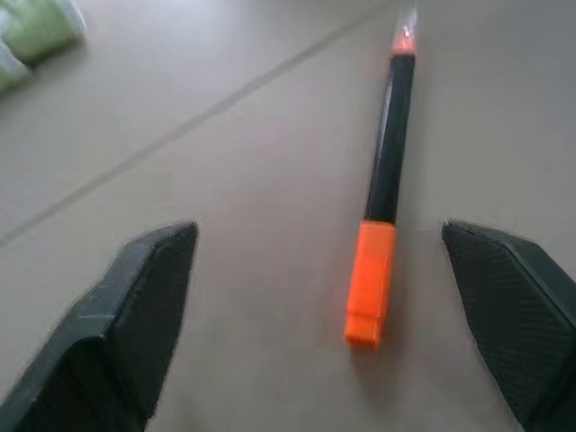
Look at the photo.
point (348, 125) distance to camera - 12.7 cm.
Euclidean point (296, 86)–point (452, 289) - 9.4 cm.
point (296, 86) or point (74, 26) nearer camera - Point (296, 86).
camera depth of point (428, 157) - 11.8 cm.
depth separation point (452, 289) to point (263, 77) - 5.3 cm.
